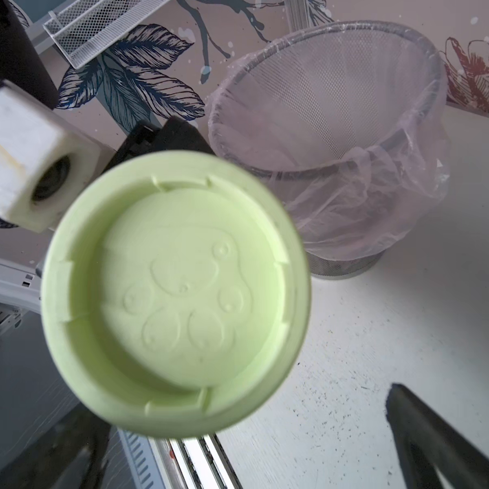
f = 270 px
How much left-right adjustment before the fingers are lined up with the bin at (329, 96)? Report lengths in inches. Answer: 4.5 inches right
Along the approach direction, how far must the gripper still advance to reach the bin? Report lengths in inches. Answer: 15.2 inches
